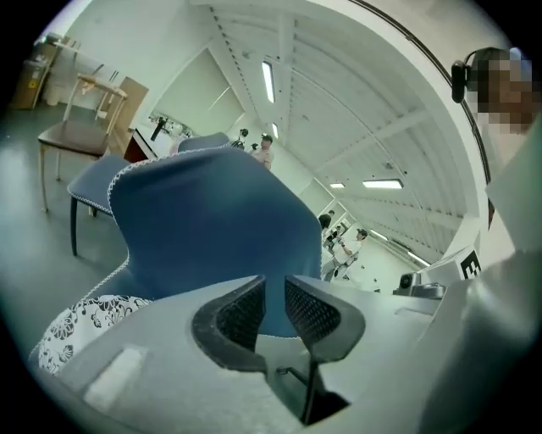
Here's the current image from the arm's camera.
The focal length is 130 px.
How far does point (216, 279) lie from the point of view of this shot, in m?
0.204
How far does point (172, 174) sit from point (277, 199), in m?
0.178
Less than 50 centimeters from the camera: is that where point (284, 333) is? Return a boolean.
true
